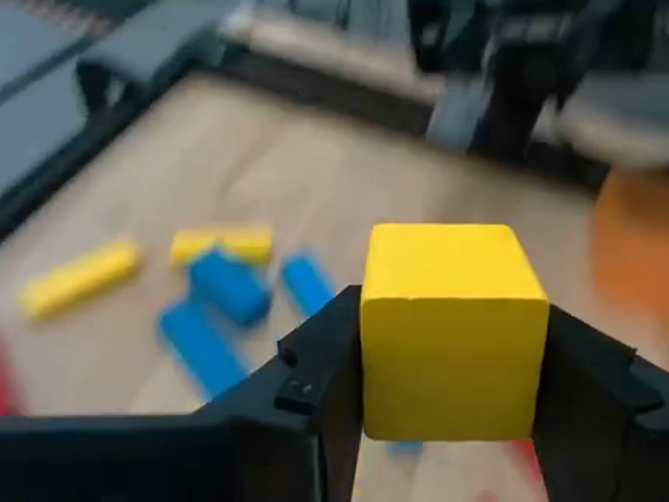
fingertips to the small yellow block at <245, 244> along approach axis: 0.283 metres
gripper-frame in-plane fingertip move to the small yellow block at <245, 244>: 0.139 metres to the left / 0.096 metres down
